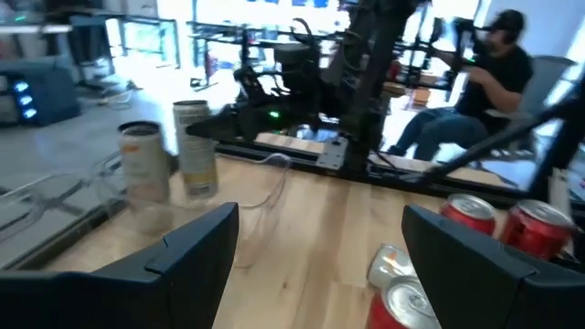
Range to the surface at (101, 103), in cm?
355.0 cm.

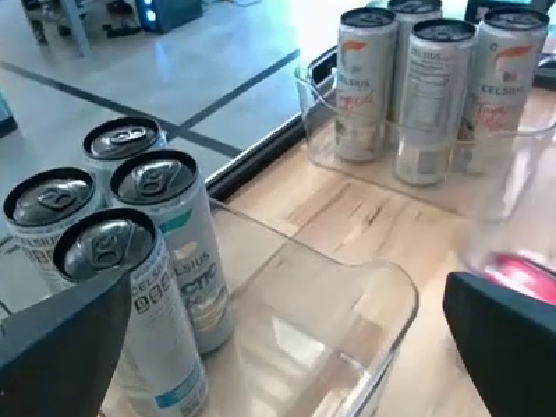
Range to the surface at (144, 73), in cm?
281.1 cm.

